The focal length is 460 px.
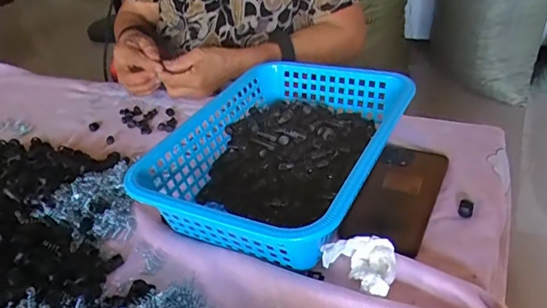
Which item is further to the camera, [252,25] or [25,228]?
[252,25]

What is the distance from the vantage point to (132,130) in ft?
2.203

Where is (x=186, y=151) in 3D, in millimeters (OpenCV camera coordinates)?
(-97, -2, 509)

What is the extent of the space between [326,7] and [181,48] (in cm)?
26.8

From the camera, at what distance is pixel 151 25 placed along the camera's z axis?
92.9cm

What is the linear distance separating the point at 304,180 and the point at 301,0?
16.12 inches

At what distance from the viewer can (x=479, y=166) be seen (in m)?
0.519

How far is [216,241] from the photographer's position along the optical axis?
0.444 m

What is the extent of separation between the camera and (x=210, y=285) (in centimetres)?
41.6

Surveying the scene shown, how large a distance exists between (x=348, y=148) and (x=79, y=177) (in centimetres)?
31.8

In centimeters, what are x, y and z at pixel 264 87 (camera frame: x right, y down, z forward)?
(-1.2, -9.0, 62.1)

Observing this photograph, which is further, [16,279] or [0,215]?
[0,215]

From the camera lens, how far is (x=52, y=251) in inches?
17.64

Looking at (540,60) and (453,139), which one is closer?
(453,139)

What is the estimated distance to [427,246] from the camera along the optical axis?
1.410ft

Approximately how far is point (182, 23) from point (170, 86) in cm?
17.0

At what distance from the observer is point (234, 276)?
417mm

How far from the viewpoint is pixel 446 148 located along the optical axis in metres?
0.555

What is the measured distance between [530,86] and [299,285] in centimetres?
161.2

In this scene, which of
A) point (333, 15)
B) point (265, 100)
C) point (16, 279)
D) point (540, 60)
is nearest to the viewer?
point (16, 279)

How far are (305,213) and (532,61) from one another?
149.2 cm

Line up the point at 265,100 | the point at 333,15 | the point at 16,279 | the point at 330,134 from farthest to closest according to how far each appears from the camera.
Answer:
the point at 333,15 > the point at 265,100 > the point at 330,134 > the point at 16,279

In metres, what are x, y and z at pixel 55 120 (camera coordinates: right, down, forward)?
(-0.347, -0.053, 0.732)
